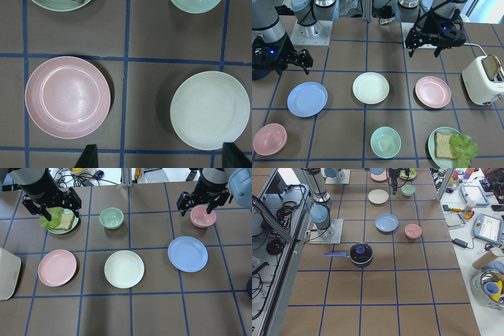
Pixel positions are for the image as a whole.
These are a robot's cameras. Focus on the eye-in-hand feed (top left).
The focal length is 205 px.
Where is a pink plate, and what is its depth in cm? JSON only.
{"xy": [68, 97], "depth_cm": 51.2}
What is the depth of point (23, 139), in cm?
52.1
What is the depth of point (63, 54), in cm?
50.2
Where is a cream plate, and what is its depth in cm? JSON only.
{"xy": [210, 109], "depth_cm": 52.8}
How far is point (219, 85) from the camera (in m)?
0.516
